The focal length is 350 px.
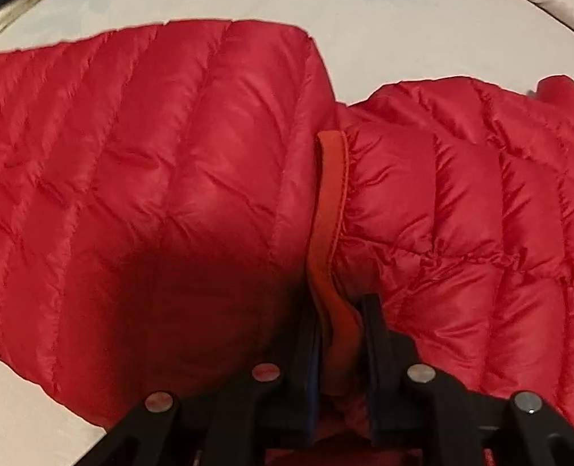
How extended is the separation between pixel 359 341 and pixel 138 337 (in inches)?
2.44

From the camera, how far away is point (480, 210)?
0.118m

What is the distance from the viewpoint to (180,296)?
0.091 m

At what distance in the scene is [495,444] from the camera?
58 mm

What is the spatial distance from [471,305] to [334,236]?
5.3 centimetres

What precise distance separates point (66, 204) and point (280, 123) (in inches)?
2.90

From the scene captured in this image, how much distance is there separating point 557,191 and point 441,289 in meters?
0.089

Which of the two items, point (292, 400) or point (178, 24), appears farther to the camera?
point (178, 24)

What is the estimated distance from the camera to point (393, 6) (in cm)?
24.9

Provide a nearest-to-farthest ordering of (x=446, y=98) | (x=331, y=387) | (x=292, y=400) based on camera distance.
(x=292, y=400)
(x=331, y=387)
(x=446, y=98)

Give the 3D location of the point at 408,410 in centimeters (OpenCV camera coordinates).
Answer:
(2.5, 3.9, 6.6)

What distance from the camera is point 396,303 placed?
0.109 m

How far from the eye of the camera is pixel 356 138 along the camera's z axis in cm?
12.1

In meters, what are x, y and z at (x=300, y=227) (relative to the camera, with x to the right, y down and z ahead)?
(0.004, -0.002, 0.105)

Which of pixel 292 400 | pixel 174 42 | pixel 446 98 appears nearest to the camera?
pixel 292 400

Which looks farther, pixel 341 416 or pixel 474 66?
pixel 474 66

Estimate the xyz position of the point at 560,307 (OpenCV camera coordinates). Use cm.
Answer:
(10.7, 3.2, 10.6)

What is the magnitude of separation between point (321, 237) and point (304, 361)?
1.55 inches

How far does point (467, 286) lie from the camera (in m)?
0.108

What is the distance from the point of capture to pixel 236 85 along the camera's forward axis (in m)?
0.105

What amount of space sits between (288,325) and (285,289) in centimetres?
1.0

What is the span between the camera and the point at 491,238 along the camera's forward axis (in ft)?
0.375
